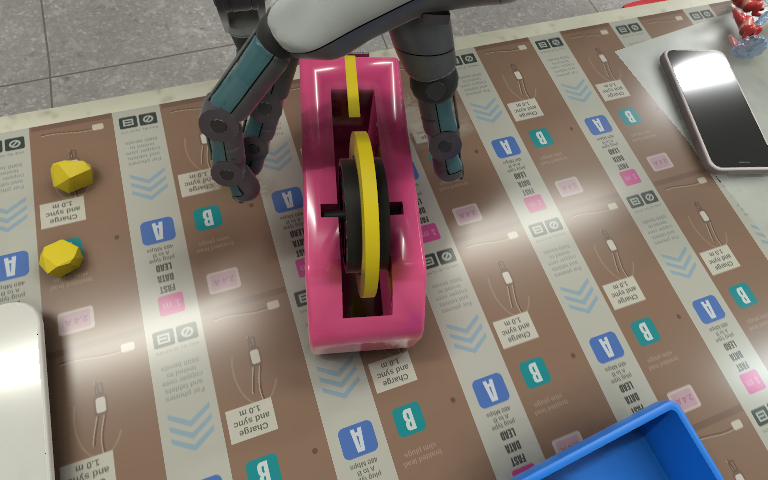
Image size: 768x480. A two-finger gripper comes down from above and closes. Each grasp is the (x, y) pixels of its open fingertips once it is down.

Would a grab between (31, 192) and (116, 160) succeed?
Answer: Yes

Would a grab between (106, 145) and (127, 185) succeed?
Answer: No

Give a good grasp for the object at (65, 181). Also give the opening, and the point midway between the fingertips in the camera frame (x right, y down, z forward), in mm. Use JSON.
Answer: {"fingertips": [[63, 218], [87, 143]], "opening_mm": 69, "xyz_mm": [-249, -49, 365]}

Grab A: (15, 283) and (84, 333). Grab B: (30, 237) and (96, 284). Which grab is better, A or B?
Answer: B

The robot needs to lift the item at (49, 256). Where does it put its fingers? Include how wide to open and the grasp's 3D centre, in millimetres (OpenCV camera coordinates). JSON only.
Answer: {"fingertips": [[37, 286], [87, 235]], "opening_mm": 49, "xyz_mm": [-241, 15, 340]}

